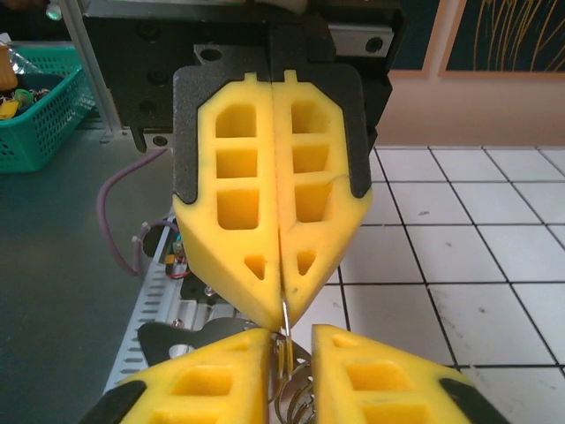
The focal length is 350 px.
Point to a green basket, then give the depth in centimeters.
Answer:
(35, 106), 51.5 centimeters

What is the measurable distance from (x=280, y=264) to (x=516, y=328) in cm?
39.0

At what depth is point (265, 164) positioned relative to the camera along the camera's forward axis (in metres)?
0.089

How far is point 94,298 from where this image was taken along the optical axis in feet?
1.290

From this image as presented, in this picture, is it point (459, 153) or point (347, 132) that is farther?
point (459, 153)

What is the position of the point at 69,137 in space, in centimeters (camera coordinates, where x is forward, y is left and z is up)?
(65.4, 40.3, 14.8)

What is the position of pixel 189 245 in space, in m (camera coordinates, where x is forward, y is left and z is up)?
(0.091, 0.024, -0.008)

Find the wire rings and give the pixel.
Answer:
[297,394]

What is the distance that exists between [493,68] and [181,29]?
0.688 meters

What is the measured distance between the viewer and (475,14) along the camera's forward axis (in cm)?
56.4

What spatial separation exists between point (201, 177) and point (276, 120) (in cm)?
2.5

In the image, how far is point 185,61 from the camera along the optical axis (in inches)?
4.39

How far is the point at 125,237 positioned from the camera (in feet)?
1.519

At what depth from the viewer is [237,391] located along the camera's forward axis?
6.1cm

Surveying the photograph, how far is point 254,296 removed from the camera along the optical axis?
82 mm

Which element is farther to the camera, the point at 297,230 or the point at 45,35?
the point at 45,35

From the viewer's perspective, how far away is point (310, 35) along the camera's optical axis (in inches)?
4.07

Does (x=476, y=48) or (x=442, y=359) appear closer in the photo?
(x=442, y=359)

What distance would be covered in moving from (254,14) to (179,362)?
0.330 ft
